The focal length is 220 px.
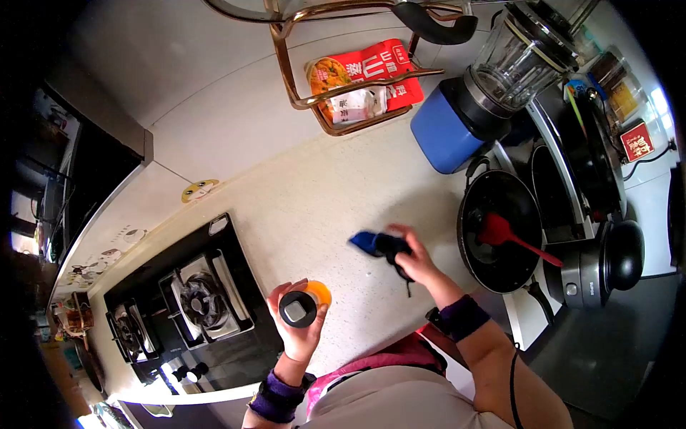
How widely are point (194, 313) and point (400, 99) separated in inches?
27.14

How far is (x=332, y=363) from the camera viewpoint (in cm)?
47.0

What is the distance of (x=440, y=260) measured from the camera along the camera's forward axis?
0.53 m

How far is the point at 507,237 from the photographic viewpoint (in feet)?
1.64

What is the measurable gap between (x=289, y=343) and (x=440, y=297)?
0.965ft

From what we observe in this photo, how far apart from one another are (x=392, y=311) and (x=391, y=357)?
0.12 metres

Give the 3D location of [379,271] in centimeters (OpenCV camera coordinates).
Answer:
(7.3, 12.8, 51.7)

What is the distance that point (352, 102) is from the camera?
292 mm

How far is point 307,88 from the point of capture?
0.977ft

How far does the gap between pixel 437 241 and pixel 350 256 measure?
0.752ft

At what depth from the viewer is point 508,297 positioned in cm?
52.8

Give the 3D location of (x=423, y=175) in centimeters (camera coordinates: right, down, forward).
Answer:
(19.9, -11.6, 56.4)

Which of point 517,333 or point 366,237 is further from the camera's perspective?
point 517,333

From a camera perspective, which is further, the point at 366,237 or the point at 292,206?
the point at 292,206

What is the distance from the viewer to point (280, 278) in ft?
1.65

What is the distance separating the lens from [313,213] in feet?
1.74

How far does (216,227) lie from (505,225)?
0.78m

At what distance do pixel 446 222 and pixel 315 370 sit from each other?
1.713 ft

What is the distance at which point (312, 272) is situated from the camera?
1.668 ft

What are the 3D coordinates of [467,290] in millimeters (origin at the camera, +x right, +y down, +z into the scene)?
(344, 211, 550)

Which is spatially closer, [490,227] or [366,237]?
[366,237]
